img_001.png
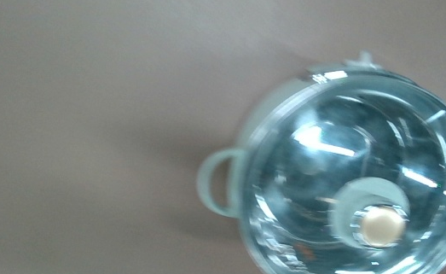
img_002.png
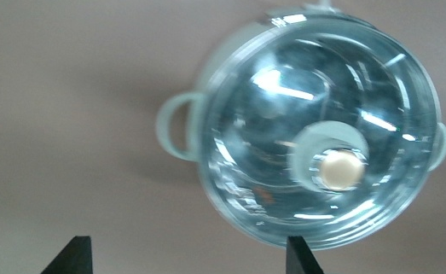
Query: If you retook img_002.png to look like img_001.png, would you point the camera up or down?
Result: Up.
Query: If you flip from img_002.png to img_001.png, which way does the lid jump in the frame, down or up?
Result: Down.
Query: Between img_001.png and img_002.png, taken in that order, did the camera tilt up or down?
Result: Down.
